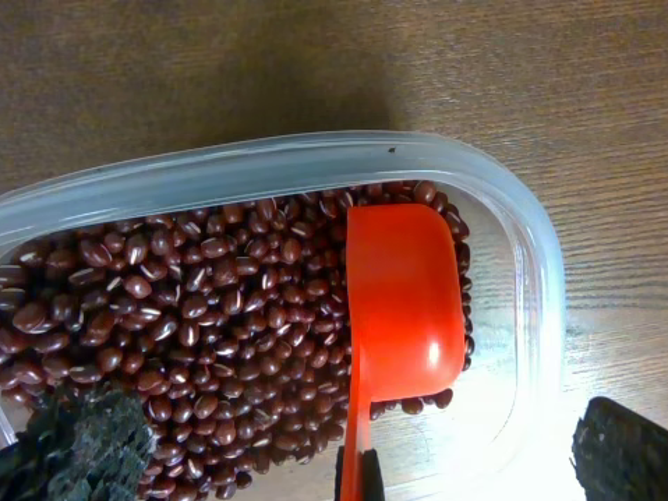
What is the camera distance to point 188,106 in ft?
0.547

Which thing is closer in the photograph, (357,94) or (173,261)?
(173,261)

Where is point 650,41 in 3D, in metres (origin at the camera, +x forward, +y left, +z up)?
(0.167, -0.124, 0.082)

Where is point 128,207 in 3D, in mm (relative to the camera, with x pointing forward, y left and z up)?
(106, 46, 10)

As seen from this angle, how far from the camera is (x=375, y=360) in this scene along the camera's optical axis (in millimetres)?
120

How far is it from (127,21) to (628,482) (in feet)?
0.617

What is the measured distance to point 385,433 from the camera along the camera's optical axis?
0.720 feet

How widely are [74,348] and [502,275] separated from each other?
16.1cm

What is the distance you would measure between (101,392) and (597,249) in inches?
7.73

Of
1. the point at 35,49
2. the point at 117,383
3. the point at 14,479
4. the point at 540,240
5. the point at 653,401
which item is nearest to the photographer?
the point at 14,479

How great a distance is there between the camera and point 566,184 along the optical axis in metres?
0.183

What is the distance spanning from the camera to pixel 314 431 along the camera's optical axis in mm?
152

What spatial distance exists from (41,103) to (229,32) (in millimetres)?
70

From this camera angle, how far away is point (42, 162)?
17.0cm

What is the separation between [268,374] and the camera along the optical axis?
0.145 m

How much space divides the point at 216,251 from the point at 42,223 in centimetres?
4.1

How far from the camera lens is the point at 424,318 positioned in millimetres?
119

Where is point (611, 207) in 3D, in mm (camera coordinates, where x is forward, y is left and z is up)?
(187, -120, 19)

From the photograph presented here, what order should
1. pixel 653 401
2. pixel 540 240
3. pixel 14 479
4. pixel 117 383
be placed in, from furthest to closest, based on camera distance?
pixel 653 401 → pixel 117 383 → pixel 540 240 → pixel 14 479

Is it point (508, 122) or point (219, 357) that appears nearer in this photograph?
point (219, 357)

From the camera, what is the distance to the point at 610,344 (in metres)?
0.210
